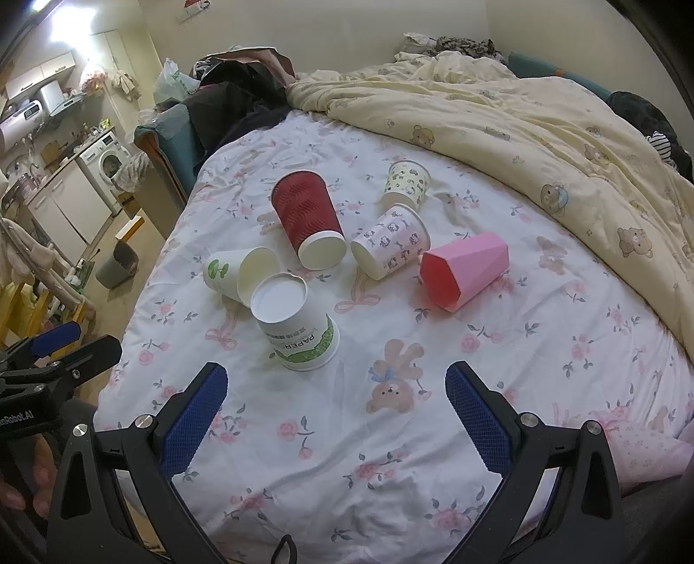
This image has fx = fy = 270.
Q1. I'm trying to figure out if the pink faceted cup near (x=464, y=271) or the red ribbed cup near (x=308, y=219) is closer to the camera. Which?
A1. pink faceted cup

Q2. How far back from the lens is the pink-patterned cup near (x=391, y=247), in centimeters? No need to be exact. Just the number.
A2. 27

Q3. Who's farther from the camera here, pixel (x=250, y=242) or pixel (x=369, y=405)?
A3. pixel (x=250, y=242)

